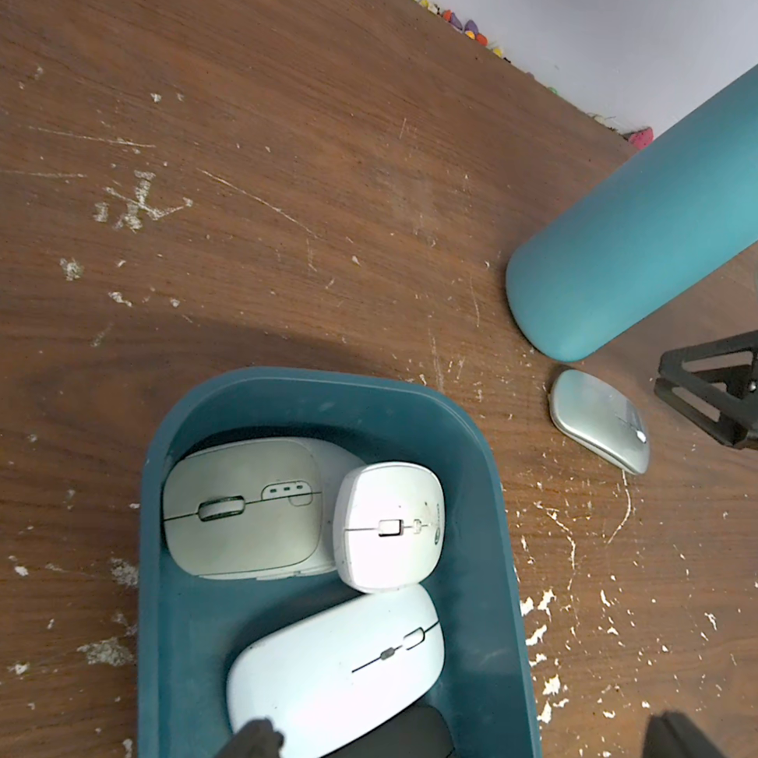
<question>Starting from the centre of the picture, which direction leads away from the larger white mouse @ [248, 496], left or right?</question>
<answer>right</answer>
<question>When handing tools across in bottom-to-top image order, which of the larger white mouse @ [248, 496] or the small white mouse @ [332, 675] passes over first?</question>
<answer>the small white mouse</answer>
<question>For someone behind the camera facing the same way, is the larger white mouse @ [248, 496] on their left-hand side?</question>
<answer>yes</answer>
